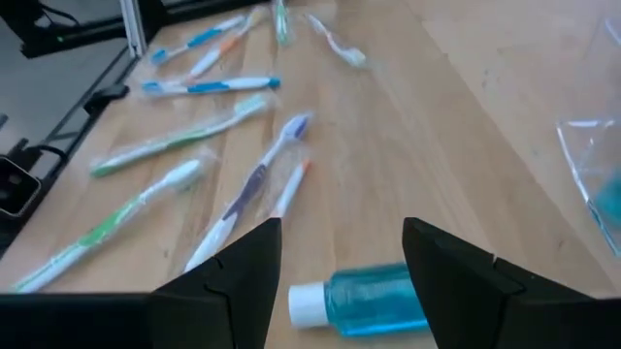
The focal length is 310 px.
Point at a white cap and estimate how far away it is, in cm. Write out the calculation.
Position in the image: (307, 301)
Edge pixels: (289, 308), (324, 303)
Size in the image = sqrt((324 - 289)^2 + (308 - 303)^2) = 35 px
Physical size: about 1.9 cm
Distance from the camera = focal length * physical size / size in the image = 310 * 1.9 / 35 = 16.8 cm
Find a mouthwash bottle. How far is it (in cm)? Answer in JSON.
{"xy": [363, 301], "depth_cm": 16.2}
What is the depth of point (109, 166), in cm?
30.7
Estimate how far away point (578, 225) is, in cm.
18.5
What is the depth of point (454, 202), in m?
0.212
